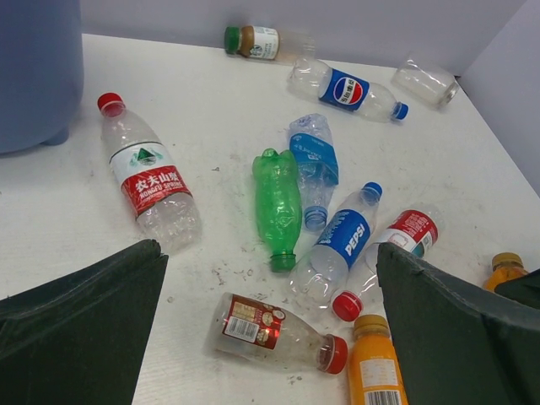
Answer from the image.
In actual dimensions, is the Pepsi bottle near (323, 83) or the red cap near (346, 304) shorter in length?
red cap

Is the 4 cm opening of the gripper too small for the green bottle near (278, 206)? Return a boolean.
true

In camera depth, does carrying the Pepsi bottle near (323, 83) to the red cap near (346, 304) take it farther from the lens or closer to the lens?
closer

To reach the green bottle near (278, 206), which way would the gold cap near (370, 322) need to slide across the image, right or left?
left

